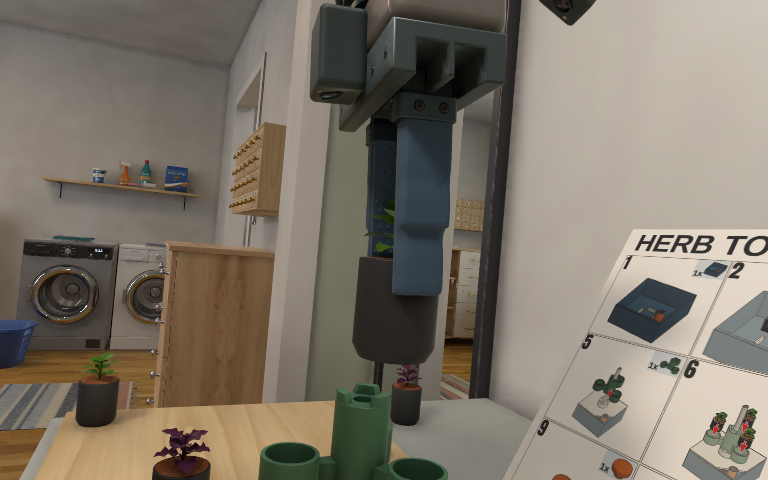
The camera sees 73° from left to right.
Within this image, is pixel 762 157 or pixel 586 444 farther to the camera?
pixel 762 157

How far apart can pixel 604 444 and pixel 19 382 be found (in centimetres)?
372.1

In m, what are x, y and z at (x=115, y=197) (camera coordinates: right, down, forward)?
(-2.405, -0.381, 4.640)

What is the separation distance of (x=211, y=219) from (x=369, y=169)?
4.987 metres

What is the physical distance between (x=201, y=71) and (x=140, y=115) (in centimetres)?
70.1

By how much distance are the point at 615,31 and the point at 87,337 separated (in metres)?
4.392

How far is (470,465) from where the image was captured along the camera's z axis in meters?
0.558

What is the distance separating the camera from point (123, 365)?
3749 millimetres

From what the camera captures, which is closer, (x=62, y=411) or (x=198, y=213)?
(x=62, y=411)

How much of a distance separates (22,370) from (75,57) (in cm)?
268.8

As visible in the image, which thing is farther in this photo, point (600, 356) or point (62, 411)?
point (62, 411)

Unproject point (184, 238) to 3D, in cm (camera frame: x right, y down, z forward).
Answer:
(-187.9, -1.4, 488.0)

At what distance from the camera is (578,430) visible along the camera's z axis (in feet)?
1.402

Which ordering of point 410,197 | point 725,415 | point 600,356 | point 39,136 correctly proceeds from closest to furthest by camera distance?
point 410,197 → point 725,415 → point 600,356 → point 39,136

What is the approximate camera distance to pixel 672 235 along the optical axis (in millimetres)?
473

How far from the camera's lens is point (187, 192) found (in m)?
4.883

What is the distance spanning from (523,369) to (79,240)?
13.623 feet

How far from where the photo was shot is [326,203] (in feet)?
4.139

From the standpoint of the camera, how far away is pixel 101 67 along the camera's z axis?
457.6 centimetres

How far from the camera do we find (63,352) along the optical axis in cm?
397.2

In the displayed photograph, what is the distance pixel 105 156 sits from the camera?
181.17 inches

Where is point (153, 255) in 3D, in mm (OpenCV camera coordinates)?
(-1887, 127, 4241)

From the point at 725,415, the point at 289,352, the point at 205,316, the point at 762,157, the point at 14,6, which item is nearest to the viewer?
the point at 725,415
